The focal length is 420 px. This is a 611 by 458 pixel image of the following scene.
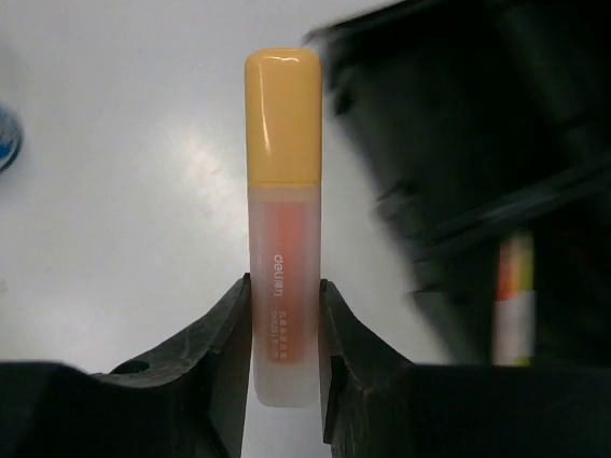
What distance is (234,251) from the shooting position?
13.04 inches

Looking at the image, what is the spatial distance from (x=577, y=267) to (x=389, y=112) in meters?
0.182

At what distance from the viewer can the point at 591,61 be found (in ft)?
1.113

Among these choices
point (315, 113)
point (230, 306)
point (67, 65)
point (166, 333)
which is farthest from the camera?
point (67, 65)

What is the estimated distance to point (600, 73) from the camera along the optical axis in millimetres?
336

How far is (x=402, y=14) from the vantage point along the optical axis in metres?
0.324

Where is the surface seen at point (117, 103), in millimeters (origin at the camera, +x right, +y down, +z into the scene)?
(-153, -102, 343)

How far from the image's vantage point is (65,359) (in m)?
0.309

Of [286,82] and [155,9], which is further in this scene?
[155,9]

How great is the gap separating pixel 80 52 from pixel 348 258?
0.279m

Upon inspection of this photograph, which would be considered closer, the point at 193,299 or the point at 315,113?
the point at 315,113

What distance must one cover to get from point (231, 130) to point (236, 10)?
110 mm

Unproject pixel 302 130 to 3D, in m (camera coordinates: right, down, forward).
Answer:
(-0.001, -0.031, 0.134)

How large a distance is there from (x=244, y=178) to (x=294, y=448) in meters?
0.211

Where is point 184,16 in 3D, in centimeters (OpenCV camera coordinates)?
(-10.3, -18.1, 36.0)

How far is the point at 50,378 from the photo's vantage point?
35 millimetres

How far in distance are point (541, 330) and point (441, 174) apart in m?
0.147

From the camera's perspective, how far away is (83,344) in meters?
0.311

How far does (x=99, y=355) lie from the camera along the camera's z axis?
31.1 centimetres

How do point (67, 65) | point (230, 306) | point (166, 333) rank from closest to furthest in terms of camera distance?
point (230, 306)
point (166, 333)
point (67, 65)

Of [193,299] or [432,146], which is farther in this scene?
[432,146]

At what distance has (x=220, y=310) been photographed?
110mm

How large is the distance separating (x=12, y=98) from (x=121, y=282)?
0.575 feet
